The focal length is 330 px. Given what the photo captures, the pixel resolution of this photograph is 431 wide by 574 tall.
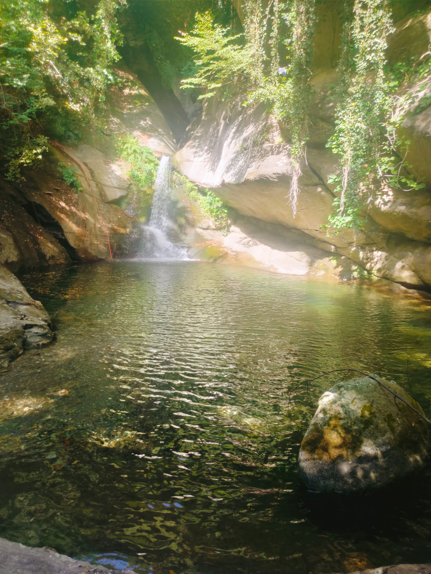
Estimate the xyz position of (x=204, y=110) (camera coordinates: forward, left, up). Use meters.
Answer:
(19.55, 0.66, 10.54)

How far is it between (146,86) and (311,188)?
1882 centimetres

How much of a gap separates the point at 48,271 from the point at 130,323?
653 cm

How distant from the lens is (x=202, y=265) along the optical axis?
15.2 m

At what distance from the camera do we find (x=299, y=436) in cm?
339

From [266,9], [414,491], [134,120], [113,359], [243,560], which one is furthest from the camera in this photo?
[134,120]

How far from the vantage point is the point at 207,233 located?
1805 centimetres

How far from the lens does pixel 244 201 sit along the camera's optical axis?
15711 millimetres

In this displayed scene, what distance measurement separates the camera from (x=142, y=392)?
420 cm

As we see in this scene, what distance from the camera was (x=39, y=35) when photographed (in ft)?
41.5

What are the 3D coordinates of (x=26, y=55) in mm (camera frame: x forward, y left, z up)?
(12938, 7450, 9142)

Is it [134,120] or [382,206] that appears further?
[134,120]

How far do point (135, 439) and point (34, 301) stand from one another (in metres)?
4.37

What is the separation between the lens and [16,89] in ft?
38.6

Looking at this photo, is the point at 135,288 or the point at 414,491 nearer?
the point at 414,491

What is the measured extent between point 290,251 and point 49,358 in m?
12.2

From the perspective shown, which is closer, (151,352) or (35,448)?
(35,448)

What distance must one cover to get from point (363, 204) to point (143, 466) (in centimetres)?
1027

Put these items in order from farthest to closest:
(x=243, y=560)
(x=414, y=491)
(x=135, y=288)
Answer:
(x=135, y=288)
(x=414, y=491)
(x=243, y=560)

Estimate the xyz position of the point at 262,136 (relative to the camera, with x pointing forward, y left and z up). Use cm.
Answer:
(1339, -192, 615)

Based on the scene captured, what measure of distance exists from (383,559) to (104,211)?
15.8m

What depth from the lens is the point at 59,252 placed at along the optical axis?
13.4m

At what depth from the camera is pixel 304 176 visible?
12461mm
